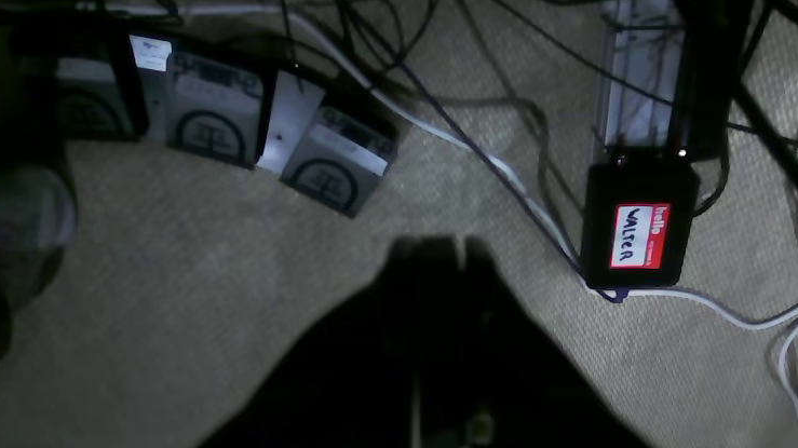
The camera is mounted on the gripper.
### For a two-finger grasp, how wide is the labelled black box (inches)? Return JSON.
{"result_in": 4}

